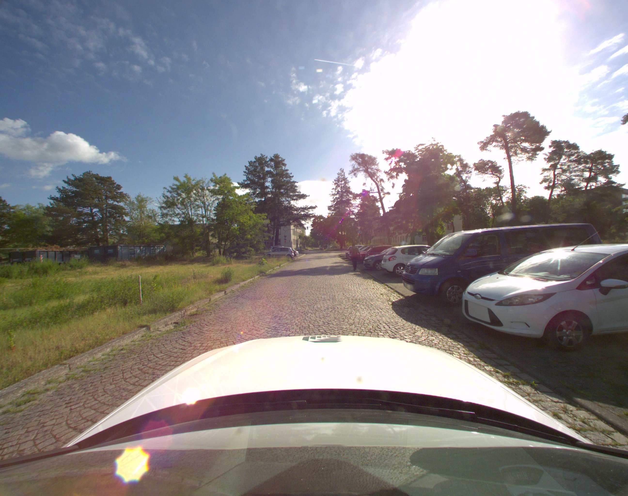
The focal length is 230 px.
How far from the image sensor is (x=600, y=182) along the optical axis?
42426mm

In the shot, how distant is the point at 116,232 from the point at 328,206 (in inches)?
2075

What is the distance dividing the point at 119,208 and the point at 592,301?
66331 millimetres

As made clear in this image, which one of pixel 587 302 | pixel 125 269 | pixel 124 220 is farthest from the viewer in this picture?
pixel 124 220

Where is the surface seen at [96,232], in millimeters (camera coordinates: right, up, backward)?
(-44110, 2675, -46645)

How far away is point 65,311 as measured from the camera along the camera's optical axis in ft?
16.4

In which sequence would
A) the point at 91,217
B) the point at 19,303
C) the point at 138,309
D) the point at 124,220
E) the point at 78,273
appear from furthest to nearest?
the point at 124,220 → the point at 91,217 → the point at 78,273 → the point at 19,303 → the point at 138,309

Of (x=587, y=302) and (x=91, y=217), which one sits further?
(x=91, y=217)

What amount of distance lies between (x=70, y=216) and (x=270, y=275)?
55664 mm

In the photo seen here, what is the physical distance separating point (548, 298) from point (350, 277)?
805cm

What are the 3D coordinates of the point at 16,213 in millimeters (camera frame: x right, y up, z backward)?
(-64868, 6965, -50563)

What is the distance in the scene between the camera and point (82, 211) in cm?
4852

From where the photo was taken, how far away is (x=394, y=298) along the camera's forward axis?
23.2 feet

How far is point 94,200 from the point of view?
162 feet

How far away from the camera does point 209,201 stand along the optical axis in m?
27.1

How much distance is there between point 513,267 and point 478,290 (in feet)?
4.09

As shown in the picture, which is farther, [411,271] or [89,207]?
[89,207]

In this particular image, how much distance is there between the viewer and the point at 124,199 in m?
51.1

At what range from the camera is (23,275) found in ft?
42.3

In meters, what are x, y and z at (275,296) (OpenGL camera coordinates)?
(-1.34, -1.53, -7.27)

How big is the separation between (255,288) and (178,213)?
72.0 ft

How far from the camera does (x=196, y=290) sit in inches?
307

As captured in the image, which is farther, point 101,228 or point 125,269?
point 101,228
